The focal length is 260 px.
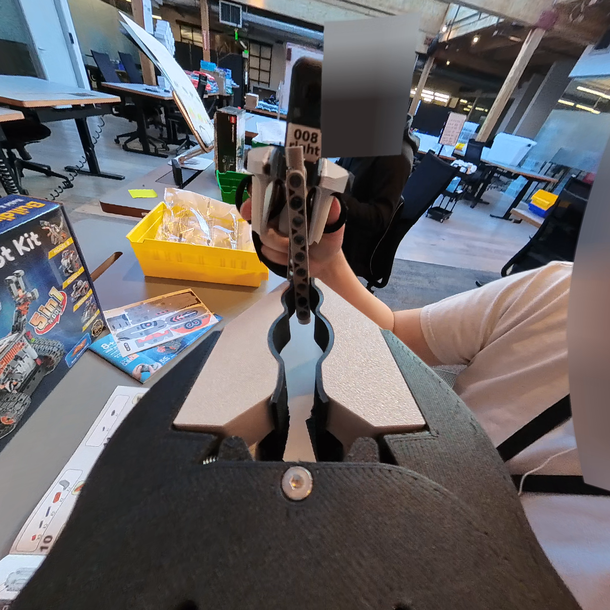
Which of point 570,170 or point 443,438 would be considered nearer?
point 443,438

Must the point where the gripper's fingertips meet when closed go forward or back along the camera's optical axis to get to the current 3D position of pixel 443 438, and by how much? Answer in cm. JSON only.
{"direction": "back", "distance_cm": 9.2}

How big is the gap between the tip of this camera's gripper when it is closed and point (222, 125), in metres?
1.099

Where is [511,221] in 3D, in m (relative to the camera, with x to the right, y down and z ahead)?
(3.703, -1.498, 4.579)

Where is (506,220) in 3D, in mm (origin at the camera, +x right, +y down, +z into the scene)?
(3663, -1544, 4651)

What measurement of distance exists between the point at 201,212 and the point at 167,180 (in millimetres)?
552

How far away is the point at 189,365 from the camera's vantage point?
0.082 meters

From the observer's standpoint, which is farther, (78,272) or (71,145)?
(71,145)

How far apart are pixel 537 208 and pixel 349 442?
2.774m

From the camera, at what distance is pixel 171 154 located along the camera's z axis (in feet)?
13.198

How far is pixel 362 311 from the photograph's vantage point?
14.87 inches

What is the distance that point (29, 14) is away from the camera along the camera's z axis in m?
3.904

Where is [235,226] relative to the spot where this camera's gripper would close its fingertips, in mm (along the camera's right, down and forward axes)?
(-182, -192, 518)

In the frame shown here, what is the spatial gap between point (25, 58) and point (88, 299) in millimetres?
6557

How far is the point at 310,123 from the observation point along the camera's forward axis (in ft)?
0.813

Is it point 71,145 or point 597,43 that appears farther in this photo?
point 597,43

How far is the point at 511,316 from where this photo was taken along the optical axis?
1.063ft

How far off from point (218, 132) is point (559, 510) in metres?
1.270

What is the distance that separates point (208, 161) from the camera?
135.2 centimetres

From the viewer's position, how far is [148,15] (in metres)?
4.506

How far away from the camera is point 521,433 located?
292 mm

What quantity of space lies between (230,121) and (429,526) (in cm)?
121.9

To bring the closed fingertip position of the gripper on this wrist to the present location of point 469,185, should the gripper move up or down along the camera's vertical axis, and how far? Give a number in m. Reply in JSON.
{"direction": "up", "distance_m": 2.313}

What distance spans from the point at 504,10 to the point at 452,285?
5416 mm

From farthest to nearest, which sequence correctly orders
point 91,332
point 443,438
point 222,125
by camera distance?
1. point 222,125
2. point 91,332
3. point 443,438

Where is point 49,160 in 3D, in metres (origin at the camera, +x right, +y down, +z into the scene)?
(-2.833, -1.595, 2.834)

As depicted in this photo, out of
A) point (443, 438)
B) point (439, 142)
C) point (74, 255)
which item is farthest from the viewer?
point (439, 142)
